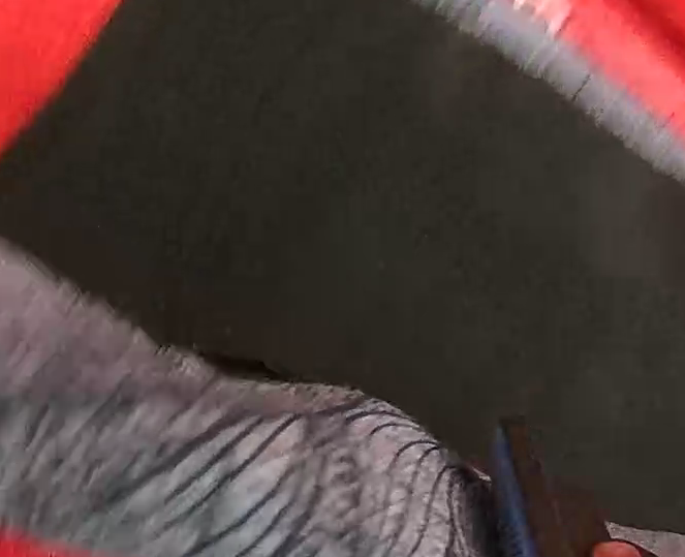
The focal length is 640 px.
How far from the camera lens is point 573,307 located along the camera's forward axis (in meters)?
0.270

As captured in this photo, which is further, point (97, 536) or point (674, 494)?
point (674, 494)

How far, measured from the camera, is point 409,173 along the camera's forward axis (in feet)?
0.814

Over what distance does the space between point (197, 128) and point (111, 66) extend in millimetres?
40

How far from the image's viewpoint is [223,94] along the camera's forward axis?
0.222 m

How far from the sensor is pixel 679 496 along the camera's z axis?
0.271 meters

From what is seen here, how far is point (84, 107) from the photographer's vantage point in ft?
0.655

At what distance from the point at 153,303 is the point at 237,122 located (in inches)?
2.82

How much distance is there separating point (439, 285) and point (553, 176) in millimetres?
89

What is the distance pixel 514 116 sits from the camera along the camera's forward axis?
0.919 ft

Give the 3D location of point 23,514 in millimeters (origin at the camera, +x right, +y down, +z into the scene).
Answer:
(-46, 33, 78)

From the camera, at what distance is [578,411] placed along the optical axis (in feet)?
0.847

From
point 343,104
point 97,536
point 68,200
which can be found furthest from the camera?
point 343,104

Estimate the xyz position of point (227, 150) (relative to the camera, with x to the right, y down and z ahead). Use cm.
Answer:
(-4.1, -4.4, 21.8)

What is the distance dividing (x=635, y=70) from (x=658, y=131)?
0.043m

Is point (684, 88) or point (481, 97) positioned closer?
point (481, 97)

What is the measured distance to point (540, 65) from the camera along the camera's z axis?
297 mm

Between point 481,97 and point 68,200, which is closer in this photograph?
point 68,200

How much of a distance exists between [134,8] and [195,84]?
0.130 ft

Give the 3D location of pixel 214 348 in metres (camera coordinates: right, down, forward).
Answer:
(-0.041, 0.022, 0.201)

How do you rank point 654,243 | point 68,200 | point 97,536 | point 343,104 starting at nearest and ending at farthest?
point 97,536 < point 68,200 < point 343,104 < point 654,243

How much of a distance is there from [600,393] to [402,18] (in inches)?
7.44

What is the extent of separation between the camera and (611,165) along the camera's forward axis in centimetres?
30.4
